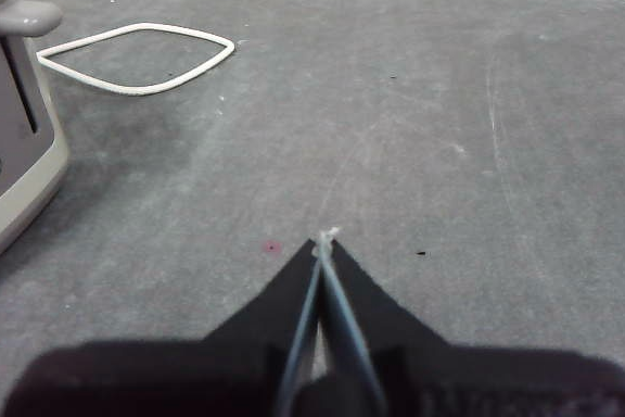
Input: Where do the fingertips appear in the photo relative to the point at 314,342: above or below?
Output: above
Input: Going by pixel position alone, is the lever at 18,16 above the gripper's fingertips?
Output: yes
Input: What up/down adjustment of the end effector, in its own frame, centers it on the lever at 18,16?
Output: up by 49 mm
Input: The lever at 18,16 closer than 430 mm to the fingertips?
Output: yes
